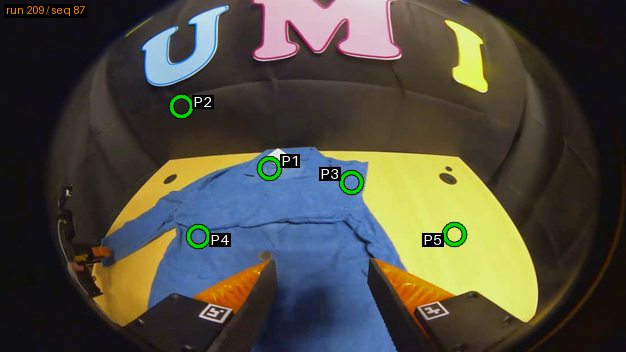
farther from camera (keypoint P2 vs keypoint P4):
keypoint P2
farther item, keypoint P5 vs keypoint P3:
keypoint P3
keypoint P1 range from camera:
51.0 cm
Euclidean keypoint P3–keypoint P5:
25.9 cm
